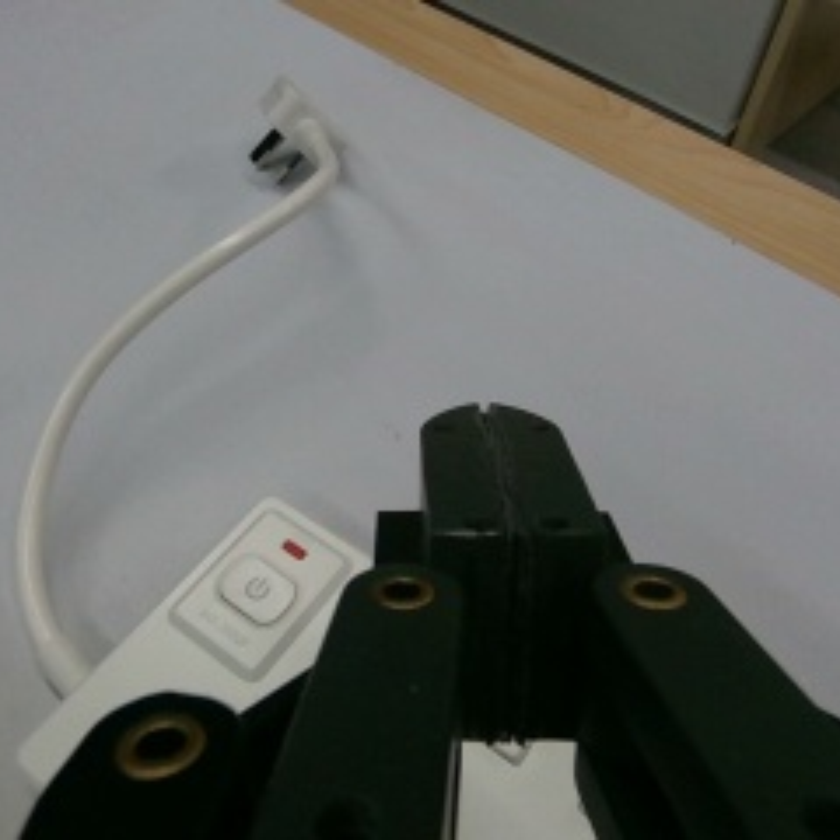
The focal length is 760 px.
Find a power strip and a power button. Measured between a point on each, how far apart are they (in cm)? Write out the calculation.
Power strip: at (225, 638), depth ≈ 17.8 cm
Power button: at (257, 589), depth ≈ 18.6 cm
Gap across the image ≈ 1.2 cm
Depth gap = 18.6 - 17.8 = 0.8 cm
Distance = √(gap across the image² + depth gap²) = √(1.2² + 0.8²) = 1.4 cm
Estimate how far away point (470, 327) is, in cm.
28.3
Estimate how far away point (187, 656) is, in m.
0.177
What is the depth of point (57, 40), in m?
0.407
